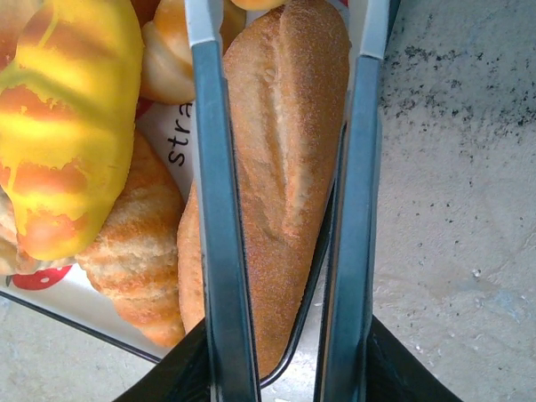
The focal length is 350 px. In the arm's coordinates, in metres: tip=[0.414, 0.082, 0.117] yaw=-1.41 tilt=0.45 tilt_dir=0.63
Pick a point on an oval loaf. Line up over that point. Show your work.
Oval loaf: pixel (276, 178)
Spot straight below the gripper: (327, 258)
Offset right in the image ≈ -0.017 m
Offset up in the image ≈ 0.042 m
Image right, in the arm's axes = (cos(yaw), sin(yaw)) = (cos(-1.41), sin(-1.41)) = (0.160, -0.987)
Image up, in the arm's axes = (-sin(yaw), cos(yaw)) = (0.987, 0.160)
Move = offset right * image right + offset up * image up = -0.017 * (0.160, -0.987) + 0.042 * (0.987, 0.160) = (0.039, 0.023) m
Target = tip + move = (0.414, 0.082) + (0.039, 0.023) = (0.453, 0.105) m
Length of the move = sqrt(0.039^2 + 0.023^2) = 0.045 m
Already lined up (within 0.02 m)? 0.045 >= 0.02, so no
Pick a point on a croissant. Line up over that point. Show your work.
Croissant: pixel (134, 250)
Spot straight below the gripper: (327, 258)
Offset right in the image ≈ -0.096 m
Offset up in the image ≈ 0.006 m
Image right, in the arm's axes = (cos(yaw), sin(yaw)) = (cos(-1.41), sin(-1.41)) = (0.160, -0.987)
Image up, in the arm's axes = (-sin(yaw), cos(yaw)) = (0.987, 0.160)
Move = offset right * image right + offset up * image up = -0.096 * (0.160, -0.987) + 0.006 * (0.987, 0.160) = (-0.009, 0.096) m
Target = tip + move = (0.414, 0.082) + (-0.009, 0.096) = (0.405, 0.178) m
Length of the move = sqrt((-0.009)^2 + 0.096^2) = 0.096 m
Already lined up (within 0.02 m)? 0.096 >= 0.02, so no
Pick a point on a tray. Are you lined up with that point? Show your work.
Tray: pixel (164, 120)
Spot straight below the gripper: (327, 258)
Offset right in the image ≈ -0.101 m
Offset up in the image ≈ 0.079 m
Image right, in the arm's axes = (cos(yaw), sin(yaw)) = (cos(-1.41), sin(-1.41)) = (0.160, -0.987)
Image up, in the arm's axes = (-sin(yaw), cos(yaw)) = (0.987, 0.160)
Move = offset right * image right + offset up * image up = -0.101 * (0.160, -0.987) + 0.079 * (0.987, 0.160) = (0.062, 0.112) m
Target = tip + move = (0.414, 0.082) + (0.062, 0.112) = (0.476, 0.194) m
Length of the move = sqrt(0.062^2 + 0.112^2) = 0.128 m
Lined up (within 0.02 m)? 0.128 >= 0.02, so no
